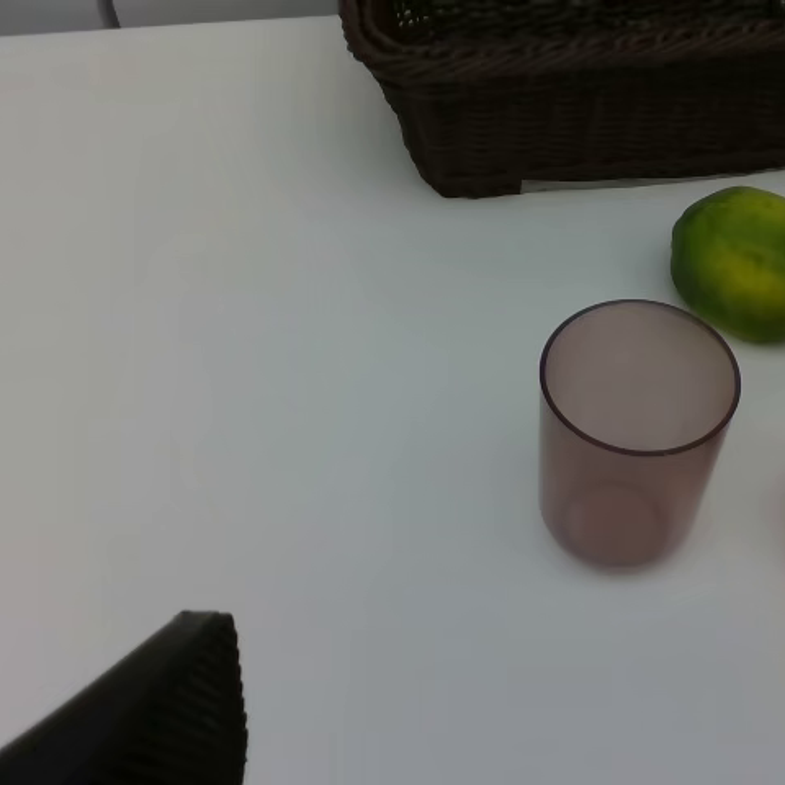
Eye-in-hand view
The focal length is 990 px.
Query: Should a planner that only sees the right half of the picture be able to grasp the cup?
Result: yes
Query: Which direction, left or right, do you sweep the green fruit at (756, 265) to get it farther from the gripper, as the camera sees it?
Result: right
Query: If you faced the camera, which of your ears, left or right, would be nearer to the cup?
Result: left
